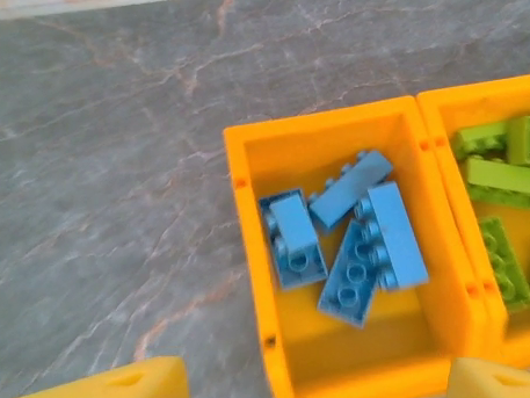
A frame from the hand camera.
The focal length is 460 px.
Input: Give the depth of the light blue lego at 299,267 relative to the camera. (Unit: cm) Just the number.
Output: 30.0
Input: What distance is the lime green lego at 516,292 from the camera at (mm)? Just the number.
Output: 308
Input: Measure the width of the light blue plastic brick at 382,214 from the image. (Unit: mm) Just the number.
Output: 26
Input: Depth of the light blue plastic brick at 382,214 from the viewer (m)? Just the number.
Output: 0.278
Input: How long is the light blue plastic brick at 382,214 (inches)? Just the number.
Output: 2.5
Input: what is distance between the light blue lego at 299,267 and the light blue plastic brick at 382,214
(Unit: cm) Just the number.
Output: 6.6
